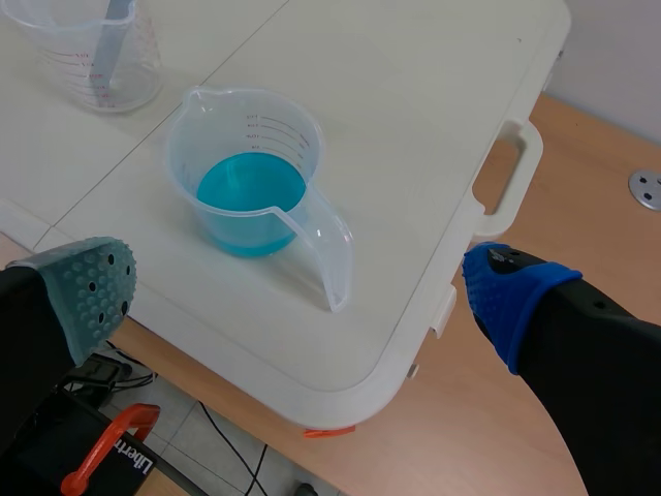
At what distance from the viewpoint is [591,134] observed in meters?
0.695

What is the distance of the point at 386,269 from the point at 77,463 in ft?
1.246

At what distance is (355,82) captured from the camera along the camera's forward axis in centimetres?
39.3

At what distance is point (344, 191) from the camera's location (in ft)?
1.123

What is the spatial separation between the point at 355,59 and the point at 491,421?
1.469ft

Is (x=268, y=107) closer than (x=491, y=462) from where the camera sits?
Yes

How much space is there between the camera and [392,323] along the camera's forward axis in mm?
301

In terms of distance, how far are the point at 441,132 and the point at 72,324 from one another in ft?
1.162

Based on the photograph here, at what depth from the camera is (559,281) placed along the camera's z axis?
0.083 metres

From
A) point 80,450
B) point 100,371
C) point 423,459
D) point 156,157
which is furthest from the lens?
point 100,371

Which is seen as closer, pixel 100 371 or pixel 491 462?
pixel 491 462

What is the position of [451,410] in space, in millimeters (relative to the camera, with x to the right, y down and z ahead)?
(142, 203, 495)

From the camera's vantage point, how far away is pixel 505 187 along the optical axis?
388mm

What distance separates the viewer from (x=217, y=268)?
0.301m

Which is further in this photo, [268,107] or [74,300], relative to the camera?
[268,107]

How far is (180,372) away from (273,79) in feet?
1.114

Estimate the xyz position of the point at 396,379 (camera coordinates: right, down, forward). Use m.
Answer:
(0.042, 0.094, 0.284)

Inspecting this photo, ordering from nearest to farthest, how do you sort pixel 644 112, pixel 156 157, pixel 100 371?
pixel 156 157 → pixel 100 371 → pixel 644 112

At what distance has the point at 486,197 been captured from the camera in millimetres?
379

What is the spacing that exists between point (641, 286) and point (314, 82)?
555 mm

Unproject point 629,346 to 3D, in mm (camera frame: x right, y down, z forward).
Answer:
(48, 16, 65)

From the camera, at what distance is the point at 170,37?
0.390m

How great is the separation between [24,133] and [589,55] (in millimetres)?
756
